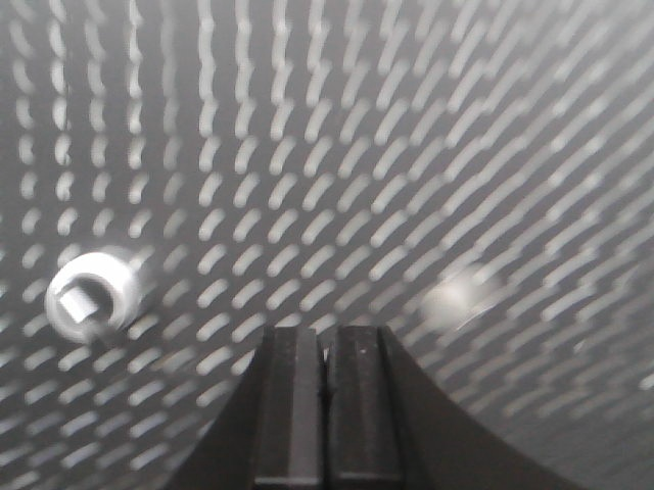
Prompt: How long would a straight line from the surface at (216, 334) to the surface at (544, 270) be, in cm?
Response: 15.7

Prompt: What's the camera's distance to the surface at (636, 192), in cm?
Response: 23.3

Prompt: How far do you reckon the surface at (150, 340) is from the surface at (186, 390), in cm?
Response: 3.0

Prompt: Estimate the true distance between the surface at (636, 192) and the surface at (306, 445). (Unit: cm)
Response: 22.0

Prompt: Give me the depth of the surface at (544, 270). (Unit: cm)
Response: 23.8

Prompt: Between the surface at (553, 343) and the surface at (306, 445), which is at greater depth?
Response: surface at (553, 343)

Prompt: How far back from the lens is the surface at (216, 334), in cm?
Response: 24.0

